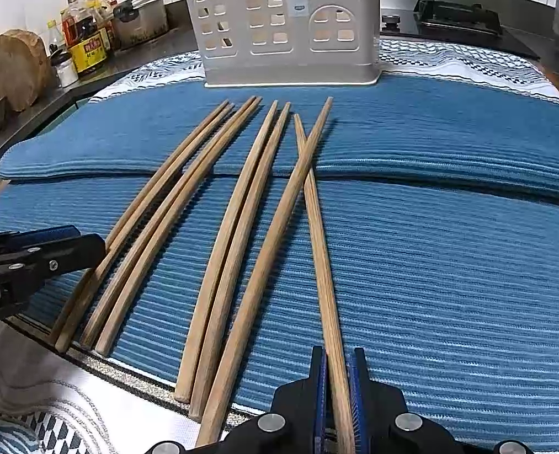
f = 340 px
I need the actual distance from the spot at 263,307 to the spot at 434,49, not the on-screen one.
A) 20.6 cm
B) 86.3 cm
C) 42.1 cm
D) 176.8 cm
C
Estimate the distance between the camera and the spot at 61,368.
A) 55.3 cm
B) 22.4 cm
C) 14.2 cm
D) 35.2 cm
C
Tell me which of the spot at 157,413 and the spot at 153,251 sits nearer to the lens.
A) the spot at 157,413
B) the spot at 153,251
A
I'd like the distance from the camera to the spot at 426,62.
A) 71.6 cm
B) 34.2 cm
B
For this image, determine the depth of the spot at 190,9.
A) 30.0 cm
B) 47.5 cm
A
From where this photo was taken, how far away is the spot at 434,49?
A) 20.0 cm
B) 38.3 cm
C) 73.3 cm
B
